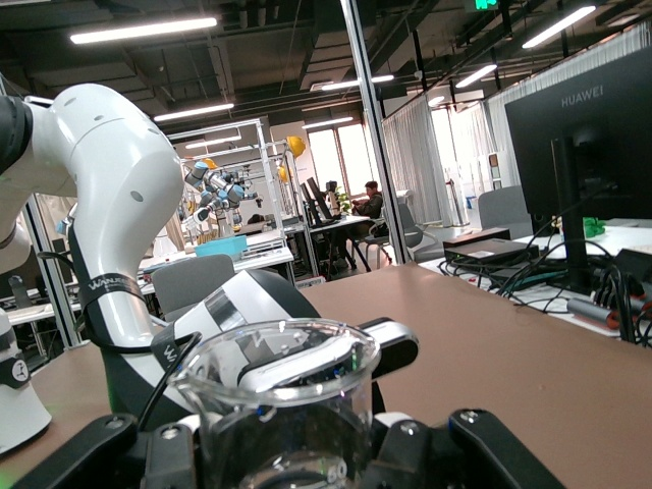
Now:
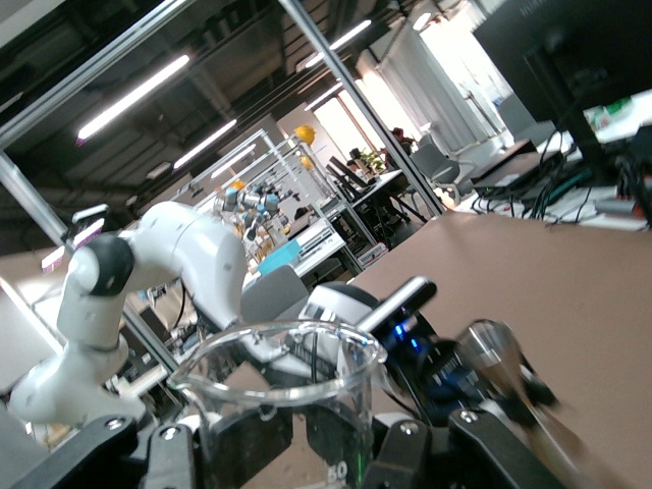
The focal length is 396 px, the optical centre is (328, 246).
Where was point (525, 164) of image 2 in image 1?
[501, 247]
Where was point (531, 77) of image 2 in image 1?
[543, 167]
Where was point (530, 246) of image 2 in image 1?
[493, 317]
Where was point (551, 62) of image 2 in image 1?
[573, 156]
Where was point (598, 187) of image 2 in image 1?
[568, 291]
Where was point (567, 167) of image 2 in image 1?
[549, 260]
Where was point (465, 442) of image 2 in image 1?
on the gripper
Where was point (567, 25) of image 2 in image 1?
[600, 129]
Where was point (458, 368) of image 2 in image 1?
moved
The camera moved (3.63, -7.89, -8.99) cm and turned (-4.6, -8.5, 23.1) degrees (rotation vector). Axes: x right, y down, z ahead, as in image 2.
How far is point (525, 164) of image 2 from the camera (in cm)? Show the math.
Match in image 1: (501, 247)
Lens distortion: small
Without the rotation = (501, 247) rotated by (4.6, 8.5, -23.1) degrees = (555, 128)
Shift in y = 128 - 164 = -36 px
Pixels from centre = 128 - 246 = -118 px
Depth = (focal length · move down - pixels from centre · move ahead) / shift = (396 · (-7.89) - (-118) · (-8.99)) / (-36) = (-3124.44 - 1060.82) / (-36) = -4185.26 / (-36) = 116.3 cm
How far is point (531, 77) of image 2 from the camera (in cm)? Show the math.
Match in image 1: (543, 167)
Lens distortion: small
Without the rotation = (543, 167) rotated by (4.6, 8.5, -23.1) degrees = (569, 24)
Shift in y = 24 - 77 = -53 px
Pixels from centre = 24 - 246 = -222 px
Depth = (focal length · move down - pixels from centre · move ahead) / shift = (396 · (-7.89) - (-222) · (-8.99)) / (-53) = (-3124.44 - 1995.78) / (-53) = -5120.22 / (-53) = 96.6 cm
